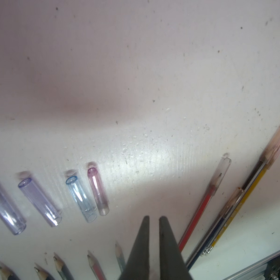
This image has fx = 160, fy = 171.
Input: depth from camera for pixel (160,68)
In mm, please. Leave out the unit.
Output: 126
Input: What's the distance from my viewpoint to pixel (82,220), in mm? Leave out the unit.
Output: 163
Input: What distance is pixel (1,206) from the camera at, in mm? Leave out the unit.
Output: 132
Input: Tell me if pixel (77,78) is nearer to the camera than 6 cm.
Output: no
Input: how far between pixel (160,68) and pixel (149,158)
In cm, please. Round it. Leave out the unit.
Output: 8
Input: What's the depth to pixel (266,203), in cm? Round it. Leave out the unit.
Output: 24
